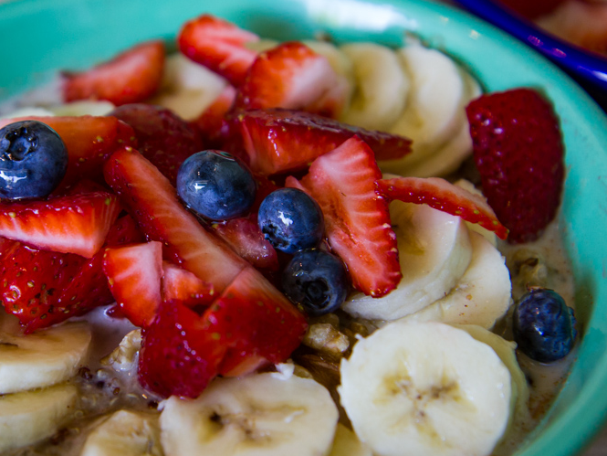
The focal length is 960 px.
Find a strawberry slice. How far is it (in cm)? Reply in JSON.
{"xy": [305, 139], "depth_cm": 19.2}
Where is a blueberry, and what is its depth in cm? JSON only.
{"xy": [25, 161], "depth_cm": 17.8}
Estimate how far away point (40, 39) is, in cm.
25.1
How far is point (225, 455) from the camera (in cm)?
16.2
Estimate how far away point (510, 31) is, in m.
0.234
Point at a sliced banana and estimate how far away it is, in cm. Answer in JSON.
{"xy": [426, 399], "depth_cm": 16.8}
